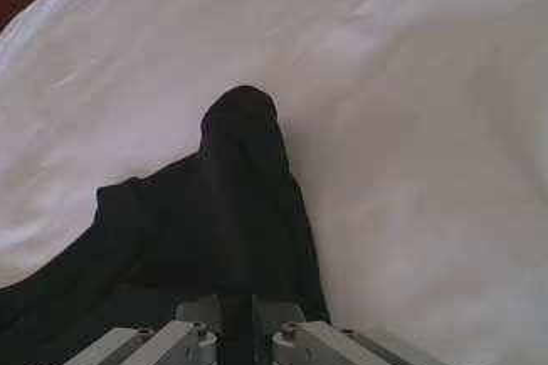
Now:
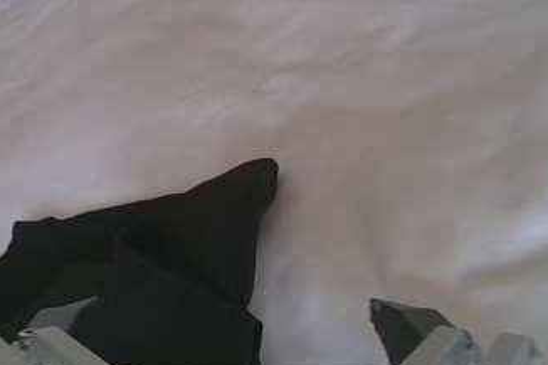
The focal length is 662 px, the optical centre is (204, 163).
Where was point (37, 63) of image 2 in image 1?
[111, 37]
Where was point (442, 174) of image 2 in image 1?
out of view
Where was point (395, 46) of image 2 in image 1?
out of view
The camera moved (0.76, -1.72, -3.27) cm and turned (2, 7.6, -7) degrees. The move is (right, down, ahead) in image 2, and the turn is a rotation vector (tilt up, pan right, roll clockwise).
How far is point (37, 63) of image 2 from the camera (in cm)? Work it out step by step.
Match in image 1: (111, 37)
Lens distortion: small
With the camera's turn undone = (111, 37) rotated by (-2, -7.6, 7) degrees = (36, 42)
Disparity in y = 42 - 63 = -21 px
Pixels from centre = 42 - 163 = -121 px
Depth = (focal length × move down - pixels from centre × move ahead) / disparity = (662 × (-1.72) - (-121) × (-3.27)) / (-21) = (-1138.64 - 395.67) / (-21) = -1534.31 / (-21) = 73.1 cm
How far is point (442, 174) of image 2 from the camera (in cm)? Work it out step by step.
Match in image 1: out of view, so can't triangulate
Depth ≈ 27.8 cm
